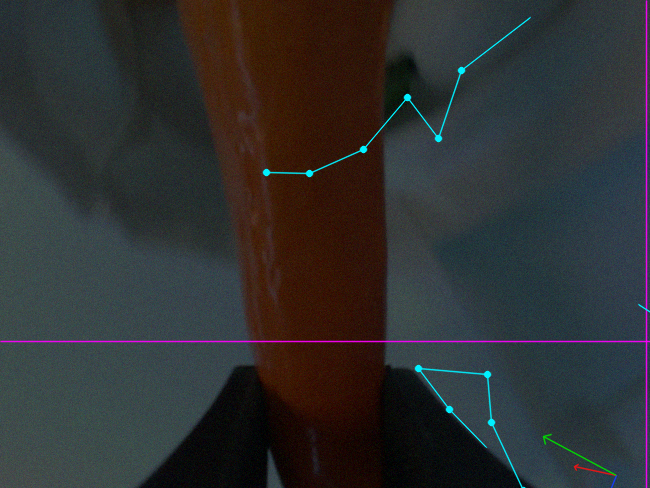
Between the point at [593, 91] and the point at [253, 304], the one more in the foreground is the point at [253, 304].
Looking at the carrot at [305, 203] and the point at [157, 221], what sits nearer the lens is the carrot at [305, 203].
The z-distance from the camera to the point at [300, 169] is nine centimetres.
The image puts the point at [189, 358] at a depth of twenty-four centimetres.
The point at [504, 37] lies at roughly twenty-one centimetres from the camera.
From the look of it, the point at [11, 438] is twenty-three centimetres from the camera.
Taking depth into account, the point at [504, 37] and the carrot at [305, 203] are fifteen centimetres apart.
